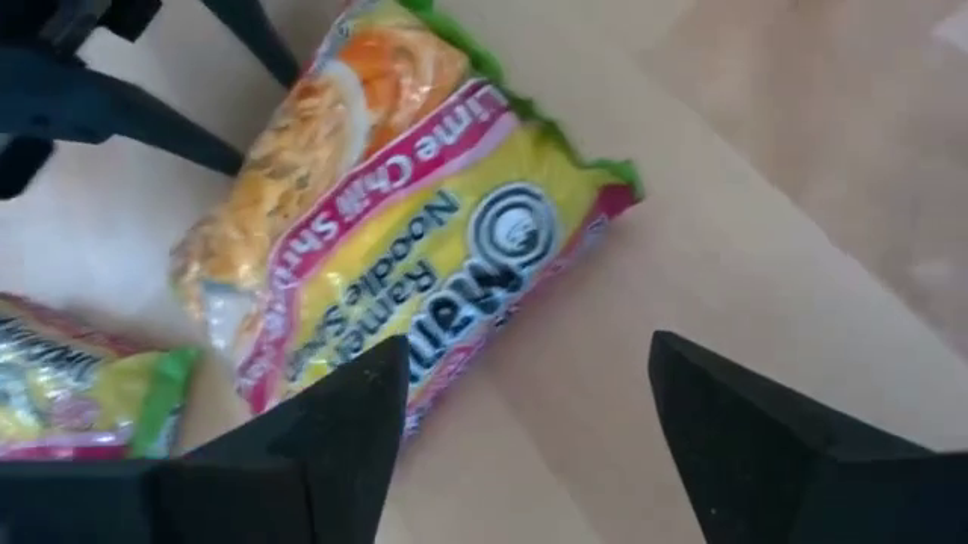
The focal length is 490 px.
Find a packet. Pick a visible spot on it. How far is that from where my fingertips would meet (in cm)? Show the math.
Where the fingertips would meet: at (531, 354), depth ≈ 10.9 cm
Packet: at (418, 201), depth ≈ 12.5 cm
Forward = object depth - fingertip depth = 12.5 - 10.9 = 1.6 cm
Right of the fingertips ≈ -2.7 cm
Down from the fingertips ≈ -3.6 cm
Total distance = √(forward² + right² + down²) = √(1.6² + (-2.7)² + (-3.6)²) = 4.8 cm
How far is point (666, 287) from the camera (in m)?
0.13
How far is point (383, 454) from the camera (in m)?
0.08
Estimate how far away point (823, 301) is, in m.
0.12
